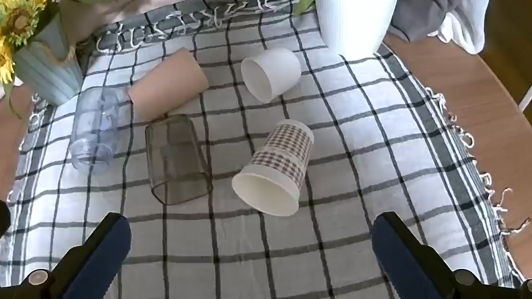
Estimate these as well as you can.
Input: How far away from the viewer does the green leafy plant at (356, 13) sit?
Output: 38.6 centimetres.
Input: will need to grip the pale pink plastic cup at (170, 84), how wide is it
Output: 6.7 centimetres.
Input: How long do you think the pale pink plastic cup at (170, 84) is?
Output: 10.9 centimetres.
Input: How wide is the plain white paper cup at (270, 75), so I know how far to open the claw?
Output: 8.7 centimetres.
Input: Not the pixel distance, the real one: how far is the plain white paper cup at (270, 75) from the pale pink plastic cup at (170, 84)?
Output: 14.2 centimetres.
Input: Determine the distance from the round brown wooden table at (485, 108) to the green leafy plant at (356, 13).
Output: 27.1 centimetres.
